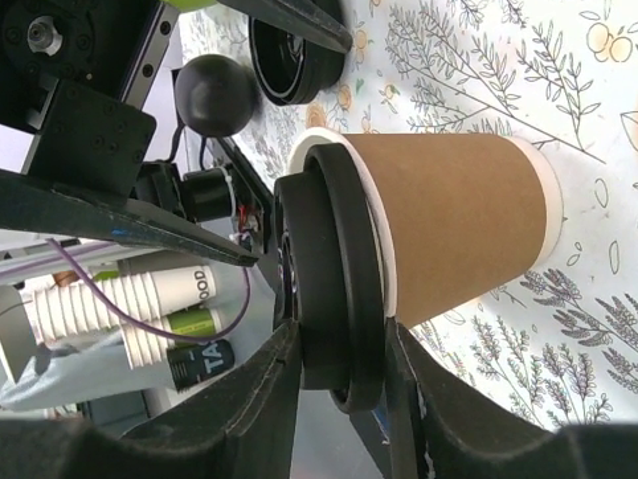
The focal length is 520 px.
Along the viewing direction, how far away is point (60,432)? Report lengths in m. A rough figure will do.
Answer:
I'd estimate 0.03m.
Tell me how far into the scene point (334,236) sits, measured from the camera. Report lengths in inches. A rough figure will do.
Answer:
6in or so.
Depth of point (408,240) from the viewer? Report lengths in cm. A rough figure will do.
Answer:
Estimated at 15cm.
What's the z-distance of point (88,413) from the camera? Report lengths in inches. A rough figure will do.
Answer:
Close to 101in.
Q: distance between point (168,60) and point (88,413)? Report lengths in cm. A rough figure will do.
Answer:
Around 225cm.
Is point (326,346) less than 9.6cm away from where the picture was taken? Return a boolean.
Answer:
false
